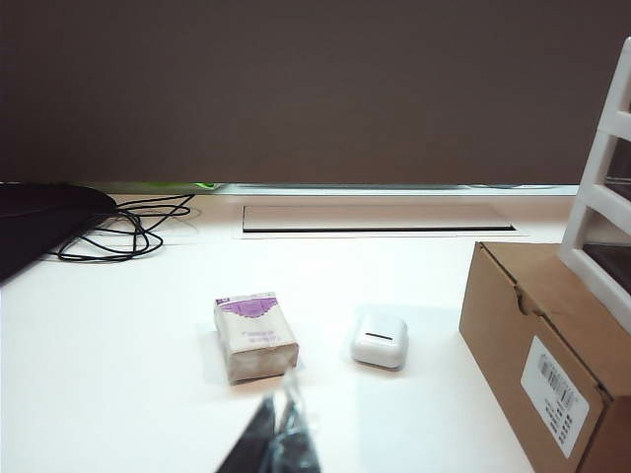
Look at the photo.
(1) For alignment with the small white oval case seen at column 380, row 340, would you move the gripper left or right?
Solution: right
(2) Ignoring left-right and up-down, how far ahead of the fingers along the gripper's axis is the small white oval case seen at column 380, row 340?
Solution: 201 millimetres
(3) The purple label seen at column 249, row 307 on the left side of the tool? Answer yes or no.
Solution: yes
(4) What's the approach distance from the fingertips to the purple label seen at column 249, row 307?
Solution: 229 millimetres
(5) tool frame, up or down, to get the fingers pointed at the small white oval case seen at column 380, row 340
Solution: down
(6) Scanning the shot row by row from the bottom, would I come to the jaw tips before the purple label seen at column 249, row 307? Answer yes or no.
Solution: yes
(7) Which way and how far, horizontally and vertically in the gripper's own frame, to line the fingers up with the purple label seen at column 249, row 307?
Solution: left 54 millimetres; down 150 millimetres
